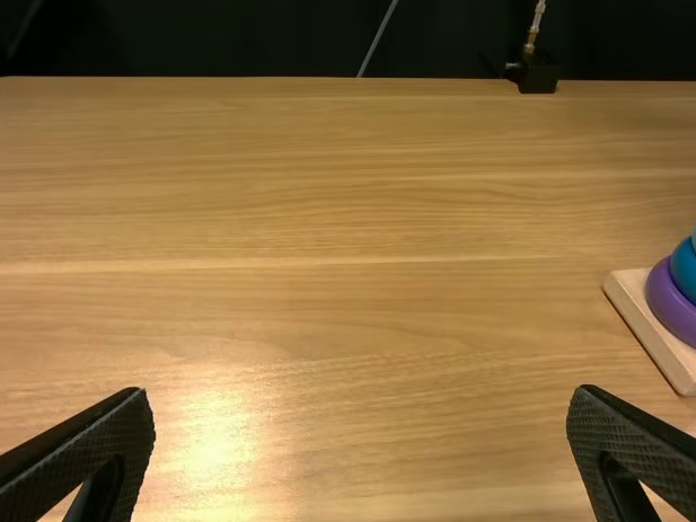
which is nearer, point (86,222) or point (552,380)
Answer in JSON.
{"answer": "point (552,380)"}
depth of point (323,21)
(in cm) Answer in JSON.
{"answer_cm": 56.4}
What's the distance to point (504,245) from the camera position in cm? Answer in JSON.
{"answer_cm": 32.9}
